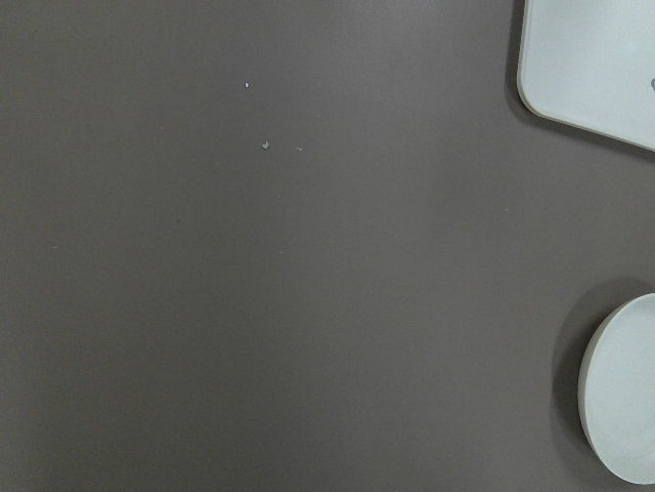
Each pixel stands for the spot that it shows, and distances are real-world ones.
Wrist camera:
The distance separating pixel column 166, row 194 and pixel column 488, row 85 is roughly 311 mm.
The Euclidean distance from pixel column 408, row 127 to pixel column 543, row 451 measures 343 mm.
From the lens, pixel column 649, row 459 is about 511 mm away.
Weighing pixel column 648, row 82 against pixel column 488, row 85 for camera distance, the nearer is pixel column 488, row 85.
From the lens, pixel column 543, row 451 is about 471 mm away.
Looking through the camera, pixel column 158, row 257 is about 349 mm away.
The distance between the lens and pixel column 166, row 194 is 351 mm.
